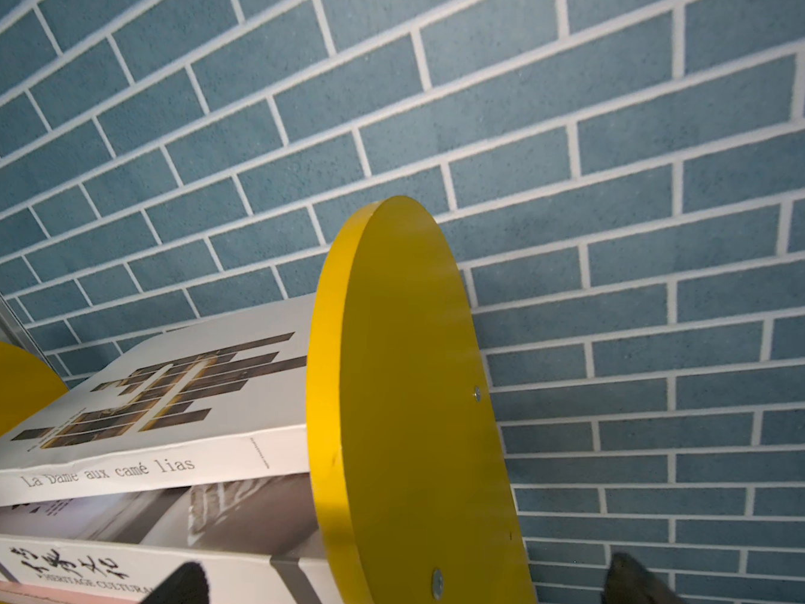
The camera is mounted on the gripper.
- Check the distance from my fingertips to the white LOEWE book near (191, 413). A rough figure will do. Write numbers in words.
- one hundred fifty-three millimetres
